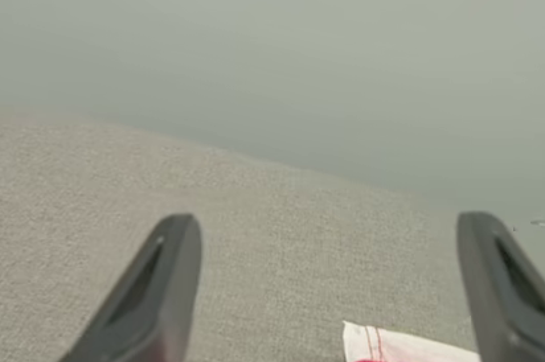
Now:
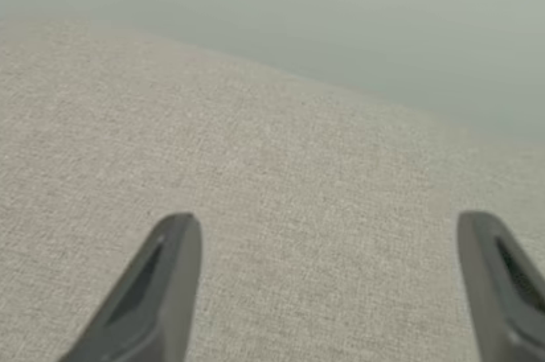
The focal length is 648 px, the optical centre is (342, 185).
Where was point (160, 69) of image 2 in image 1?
[103, 159]
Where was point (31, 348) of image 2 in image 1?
out of view
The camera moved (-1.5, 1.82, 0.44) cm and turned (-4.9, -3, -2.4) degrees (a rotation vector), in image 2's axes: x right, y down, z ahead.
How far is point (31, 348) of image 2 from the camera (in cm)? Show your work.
In image 1: out of view, so can't triangulate
Depth by eye ≈ 23.2 cm
